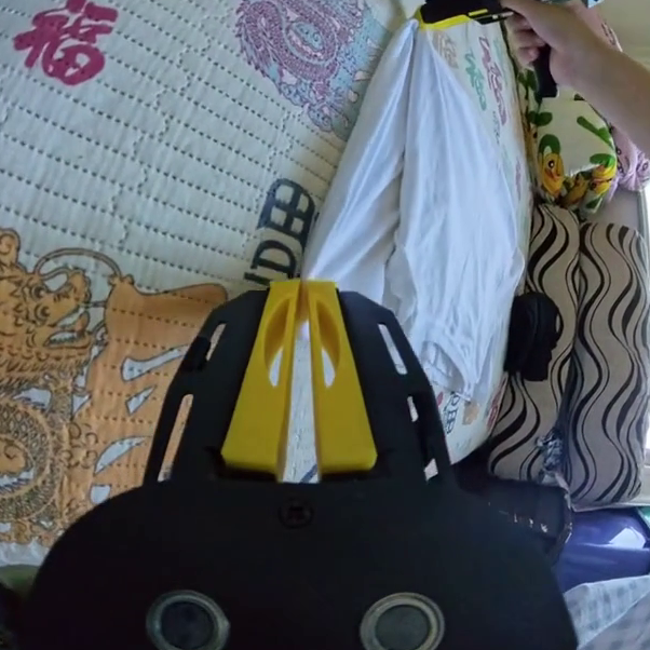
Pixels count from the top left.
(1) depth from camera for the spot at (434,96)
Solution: Roughly 0.285 m from the viewpoint.
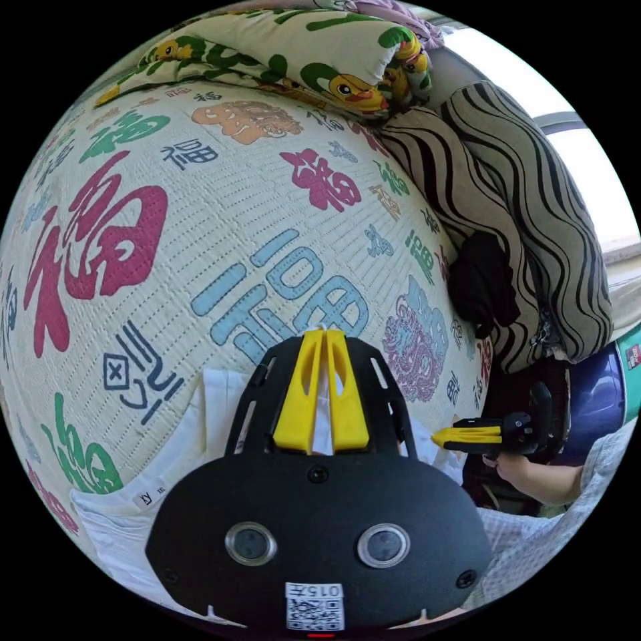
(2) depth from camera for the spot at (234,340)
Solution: Roughly 0.142 m from the viewpoint.
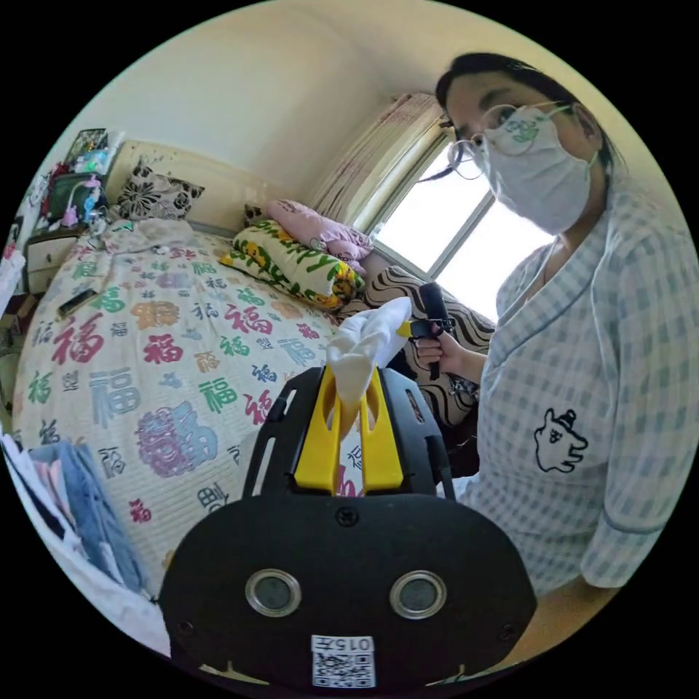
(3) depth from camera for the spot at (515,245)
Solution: Roughly 1.144 m from the viewpoint.
